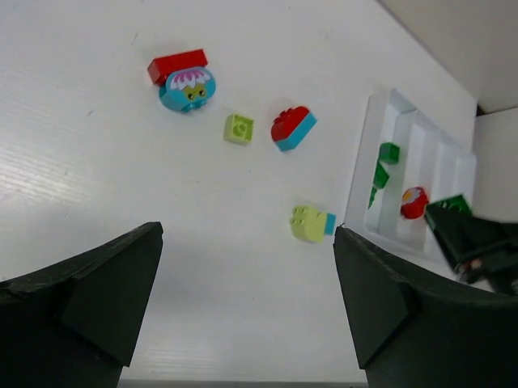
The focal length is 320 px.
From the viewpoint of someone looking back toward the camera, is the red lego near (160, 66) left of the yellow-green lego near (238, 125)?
no
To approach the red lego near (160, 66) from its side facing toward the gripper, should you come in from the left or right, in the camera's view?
right
